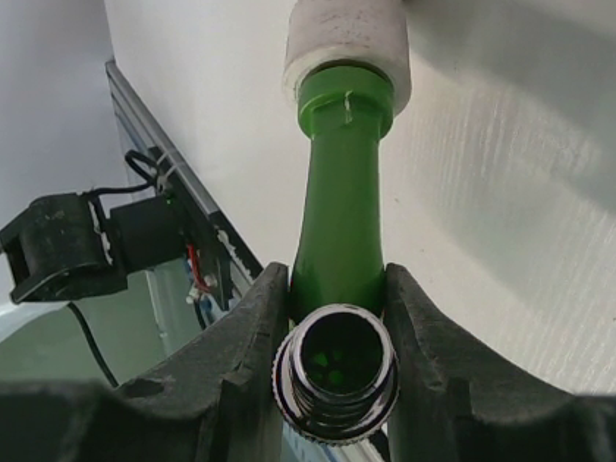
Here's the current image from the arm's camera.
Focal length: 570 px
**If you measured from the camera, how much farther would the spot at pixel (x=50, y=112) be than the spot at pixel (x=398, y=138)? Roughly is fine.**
21 inches

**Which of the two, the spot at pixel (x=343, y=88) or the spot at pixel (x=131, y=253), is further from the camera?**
The spot at pixel (x=131, y=253)

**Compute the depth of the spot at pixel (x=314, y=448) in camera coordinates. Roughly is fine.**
16 inches

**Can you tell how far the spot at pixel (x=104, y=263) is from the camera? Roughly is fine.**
19 inches

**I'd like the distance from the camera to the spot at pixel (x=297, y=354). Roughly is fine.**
4 inches

